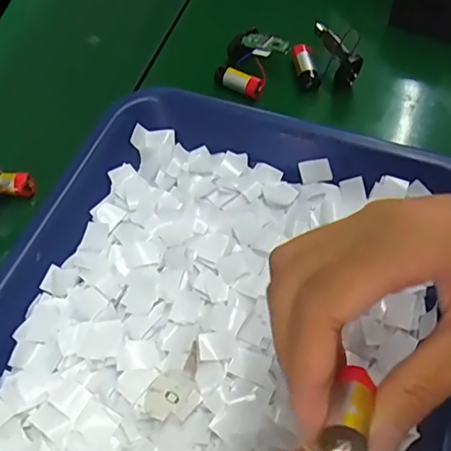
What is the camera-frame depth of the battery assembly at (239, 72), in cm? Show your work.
Edges: (269, 34), (239, 95)
Actual span across the view ≈ 5.3 cm
Span in pixels = √((269 - 239)² + (95 - 34)²) = 68 px
Focal length ≈ 500 px
Distance from the camera = focal length × actual span / span in pixels = 500 × 5.3 / 68 = 39.0 cm
